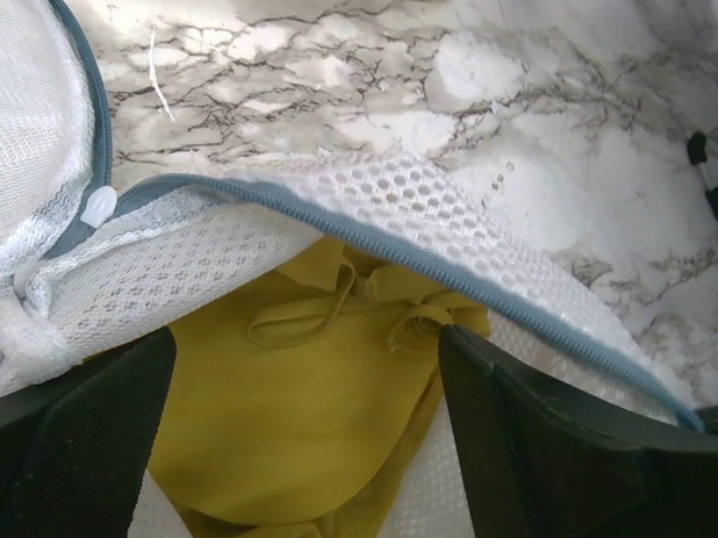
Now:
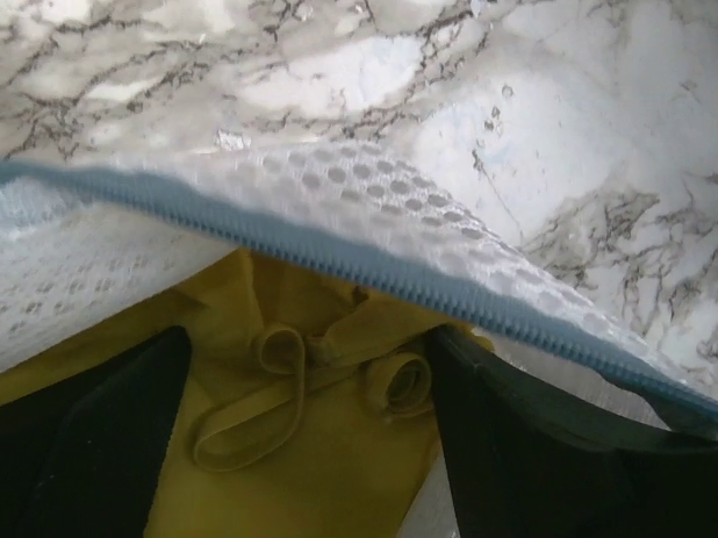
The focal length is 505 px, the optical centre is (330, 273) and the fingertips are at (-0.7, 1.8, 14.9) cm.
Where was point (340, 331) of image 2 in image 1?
[382, 277]
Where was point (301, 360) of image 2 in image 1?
[347, 288]
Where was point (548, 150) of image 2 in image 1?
[534, 213]
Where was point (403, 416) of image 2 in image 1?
[405, 350]
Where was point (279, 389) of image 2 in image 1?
[322, 303]
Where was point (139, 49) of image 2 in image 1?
[279, 84]
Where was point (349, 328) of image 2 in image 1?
[389, 277]
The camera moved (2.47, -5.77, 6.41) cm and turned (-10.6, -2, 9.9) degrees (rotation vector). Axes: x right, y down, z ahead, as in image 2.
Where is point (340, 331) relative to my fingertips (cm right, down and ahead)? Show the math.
In image 1: (382, 277)
Lens distortion: small
Corrected for the turn = (382, 277) rotated by (10.6, 2, -9.9) degrees = (393, 172)
Disparity in y = 172 - 331 = -159 px
Pixels from centre = 172 - 273 = -101 px
Depth = (focal length · move down - pixels from centre · move ahead) / disparity = (505 · (-5.77) - (-101) · 6.41) / (-159) = (-2913.85 - (-647.41)) / (-159) = -2266.44 / (-159) = 14.3 cm
Right of the camera = (x - centre x) · depth / focal length = (340 - 330) · 14.3 / 505 = 0.3 cm
Down from the camera = (y - centre y) · depth / focal length = (331 - 273) · 14.3 / 505 = 1.6 cm
From the fingertips = (right, down, depth) - fingertips = (0.3, 1.6, 14.3) - (-0.7, 1.8, 14.9) = (1.0, -0.2, -0.6) cm
Between the fingers? yes
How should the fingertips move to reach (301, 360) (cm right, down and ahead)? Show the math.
In image 1: (347, 288)
Lens distortion: small
Corrected for the turn = (347, 288) rotated by (10.6, 2, -9.9) degrees = (359, 190)
Disparity in y = 190 - 360 = -170 px
Pixels from centre = 190 - 273 = -83 px
Depth = (focal length · move down - pixels from centre · move ahead) / disparity = (505 · (-5.77) - (-83) · 6.41) / (-170) = (-2913.85 - (-532.03)) / (-170) = -2381.82 / (-170) = 14.0 cm
Right of the camera = (x - centre x) · depth / focal length = (301 - 330) · 14.0 / 505 = -0.8 cm
Down from the camera = (y - centre y) · depth / focal length = (360 - 273) · 14.0 / 505 = 2.4 cm
From the fingertips = (right, down, depth) - fingertips = (-0.8, 2.4, 14.0) - (-0.7, 1.8, 14.9) = (-0.1, 0.6, -0.9) cm
Between the fingers? yes
